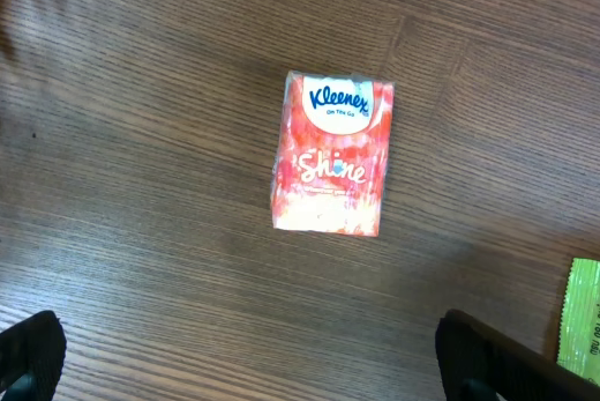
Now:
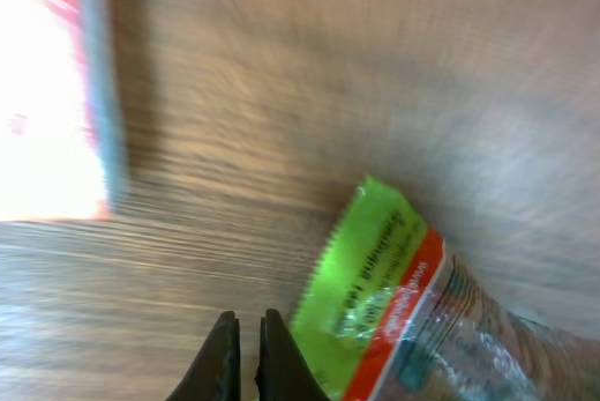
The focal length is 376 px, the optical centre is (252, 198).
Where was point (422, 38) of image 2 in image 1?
[550, 154]
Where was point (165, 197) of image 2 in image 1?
[386, 229]
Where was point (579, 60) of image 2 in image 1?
out of view
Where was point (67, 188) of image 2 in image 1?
[372, 224]
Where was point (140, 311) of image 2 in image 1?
[356, 295]
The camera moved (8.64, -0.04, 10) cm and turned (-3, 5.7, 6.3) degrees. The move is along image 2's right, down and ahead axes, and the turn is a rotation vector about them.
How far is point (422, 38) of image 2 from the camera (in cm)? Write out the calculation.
Same point in image 1: (550, 154)
Lens distortion: small
With the camera's turn undone = (550, 154) rotated by (3, -5.7, -6.3) degrees = (489, 109)
Disparity in y = 109 − 38 = 71 px
Pixels from centre = 109 − 198 = -89 px
Depth = (focal length × move down − pixels from centre × move ahead) / disparity = (376 × (-0.04) − (-89) × 10) / 71 = (-15.04 − (-890)) / 71 = 874.96 / 71 = 12.3 cm
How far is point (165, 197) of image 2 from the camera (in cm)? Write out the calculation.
Same point in image 1: (386, 229)
Lens distortion: small
With the camera's turn undone = (386, 229) rotated by (3, -5.7, -6.3) degrees = (346, 196)
Disparity in x = 346 − 165 = 181 px
Pixels from centre = 346 − 252 = 94 px
Depth = (focal length × move right − pixels from centre × move ahead) / disparity = (376 × 8.64 − 94 × 10) / 181 = (3248.64 − 940) / 181 = 2308.64 / 181 = 12.8 cm
